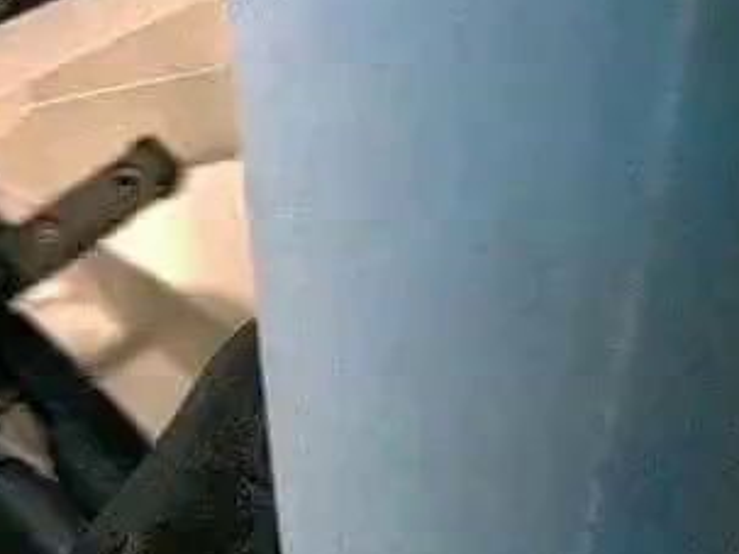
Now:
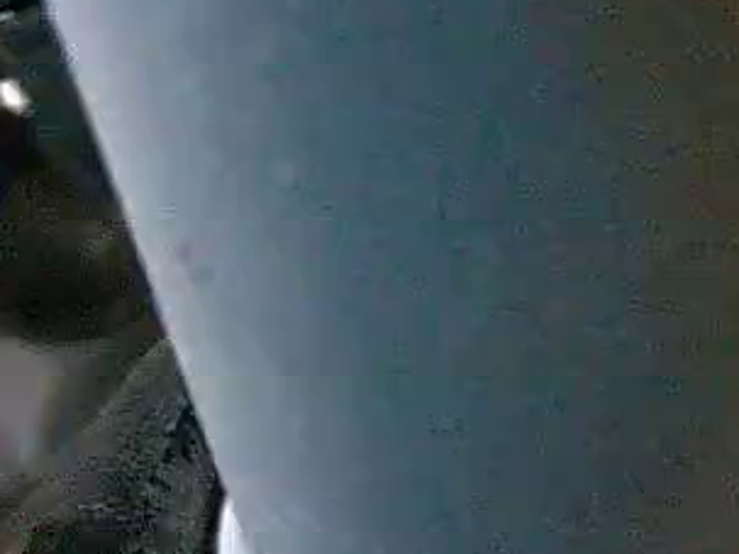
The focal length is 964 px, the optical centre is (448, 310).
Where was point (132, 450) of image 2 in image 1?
on the gripper
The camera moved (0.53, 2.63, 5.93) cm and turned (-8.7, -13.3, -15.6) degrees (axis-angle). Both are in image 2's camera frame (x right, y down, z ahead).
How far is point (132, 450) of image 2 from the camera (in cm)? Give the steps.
Match in image 1: it moves with the camera, so can't triangulate
Depth by eye ≈ 8.3 cm
